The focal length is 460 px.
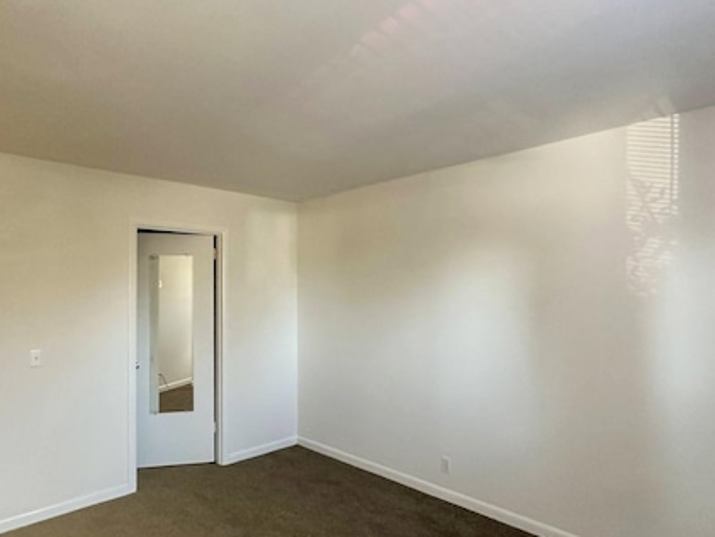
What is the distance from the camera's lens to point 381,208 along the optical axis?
421 cm

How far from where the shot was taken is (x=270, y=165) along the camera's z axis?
3.59 meters

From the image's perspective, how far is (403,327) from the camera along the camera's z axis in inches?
156

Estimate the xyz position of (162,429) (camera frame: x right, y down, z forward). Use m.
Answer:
(-1.84, 1.52, 4.25)

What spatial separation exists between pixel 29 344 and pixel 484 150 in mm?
3523

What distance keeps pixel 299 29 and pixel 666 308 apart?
7.88 ft

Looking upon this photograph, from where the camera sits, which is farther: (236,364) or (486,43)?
(236,364)

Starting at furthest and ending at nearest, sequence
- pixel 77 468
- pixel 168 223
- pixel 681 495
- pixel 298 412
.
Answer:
pixel 298 412 > pixel 168 223 > pixel 77 468 > pixel 681 495

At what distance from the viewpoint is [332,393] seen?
4589 millimetres

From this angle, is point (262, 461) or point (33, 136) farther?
point (262, 461)

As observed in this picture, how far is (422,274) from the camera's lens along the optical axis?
3840mm

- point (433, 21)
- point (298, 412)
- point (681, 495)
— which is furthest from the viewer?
point (298, 412)

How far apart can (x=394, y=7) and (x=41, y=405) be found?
352 centimetres

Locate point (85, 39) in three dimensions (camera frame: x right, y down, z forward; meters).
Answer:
(-1.06, -0.88, 1.82)

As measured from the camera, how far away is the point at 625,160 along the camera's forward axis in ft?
9.11

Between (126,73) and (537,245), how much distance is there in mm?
2592

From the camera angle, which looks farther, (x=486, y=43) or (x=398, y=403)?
(x=398, y=403)

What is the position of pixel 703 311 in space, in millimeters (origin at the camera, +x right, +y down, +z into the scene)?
(1854, 237, 2451)

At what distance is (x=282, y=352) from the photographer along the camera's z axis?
192 inches

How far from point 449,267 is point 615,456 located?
1.68 metres

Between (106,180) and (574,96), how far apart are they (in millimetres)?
3407

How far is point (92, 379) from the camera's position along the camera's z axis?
358 centimetres

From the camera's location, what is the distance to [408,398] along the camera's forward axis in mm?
3896
